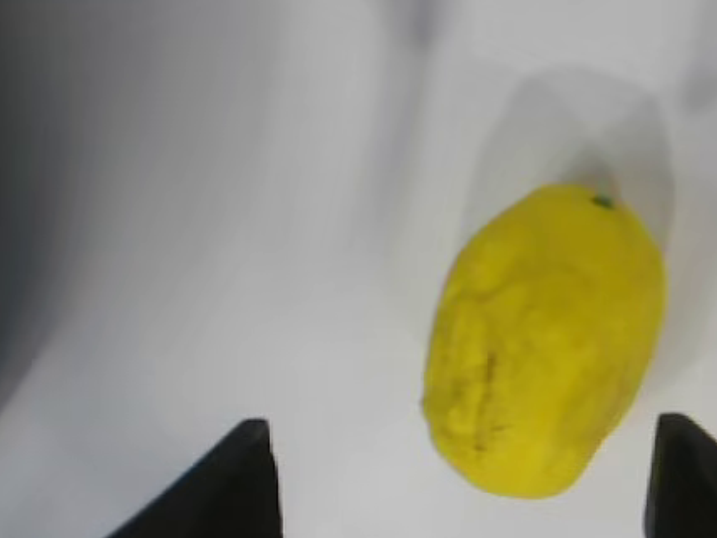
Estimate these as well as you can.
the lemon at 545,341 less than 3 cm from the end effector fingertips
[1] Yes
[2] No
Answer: [2] No
